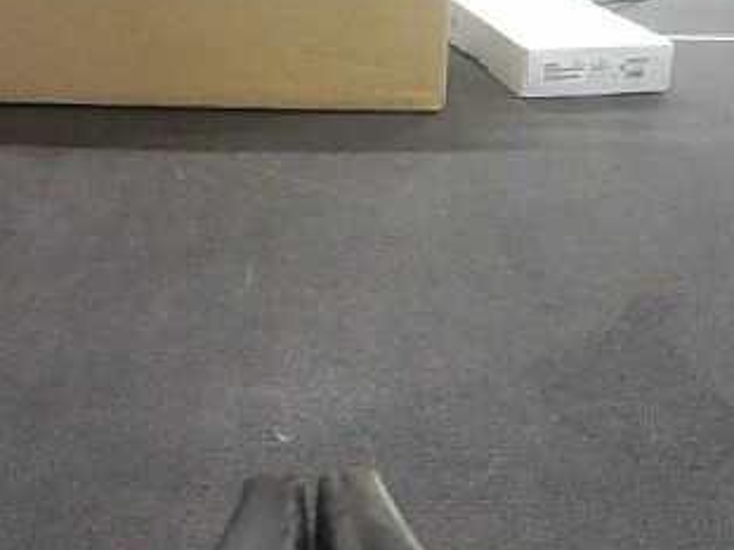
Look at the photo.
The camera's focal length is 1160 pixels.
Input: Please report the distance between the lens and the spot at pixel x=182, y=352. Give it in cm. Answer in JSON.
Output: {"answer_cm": 55.4}
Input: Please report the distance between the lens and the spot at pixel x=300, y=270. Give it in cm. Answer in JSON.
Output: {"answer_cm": 65.6}
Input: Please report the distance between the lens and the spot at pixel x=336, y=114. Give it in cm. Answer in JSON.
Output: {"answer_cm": 97.5}
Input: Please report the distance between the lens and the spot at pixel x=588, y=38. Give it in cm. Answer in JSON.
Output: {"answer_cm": 105.7}
